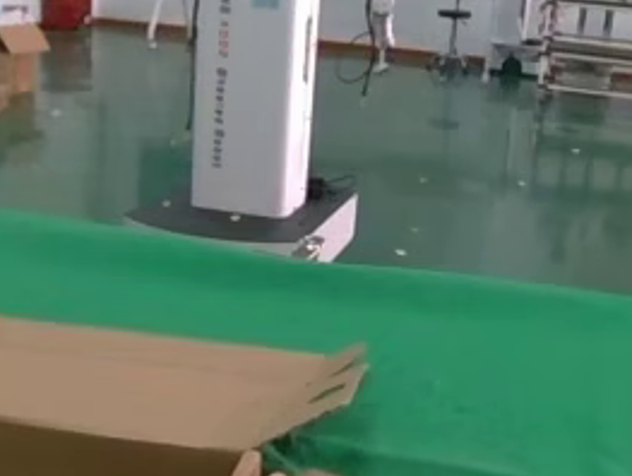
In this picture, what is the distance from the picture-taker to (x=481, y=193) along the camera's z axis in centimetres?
399.9

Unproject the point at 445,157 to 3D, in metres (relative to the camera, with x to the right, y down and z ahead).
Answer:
(0.632, -0.390, 4.516)

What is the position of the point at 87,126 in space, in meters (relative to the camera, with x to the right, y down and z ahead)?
(-1.112, -0.553, 4.748)

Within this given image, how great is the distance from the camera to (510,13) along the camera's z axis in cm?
637.0

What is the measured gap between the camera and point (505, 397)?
609 millimetres

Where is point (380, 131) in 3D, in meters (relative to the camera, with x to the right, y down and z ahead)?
(0.348, -0.563, 4.933)

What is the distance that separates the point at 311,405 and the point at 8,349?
23.5 centimetres

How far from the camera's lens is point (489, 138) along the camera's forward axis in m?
4.92

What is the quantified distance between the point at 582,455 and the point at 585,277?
269.3 cm

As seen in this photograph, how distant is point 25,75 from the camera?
5322mm

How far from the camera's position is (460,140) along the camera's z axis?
483.1 cm

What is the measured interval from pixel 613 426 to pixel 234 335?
278 millimetres

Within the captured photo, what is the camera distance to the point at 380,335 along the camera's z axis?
0.70 meters

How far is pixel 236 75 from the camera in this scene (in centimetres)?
253.9

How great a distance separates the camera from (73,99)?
5303 mm
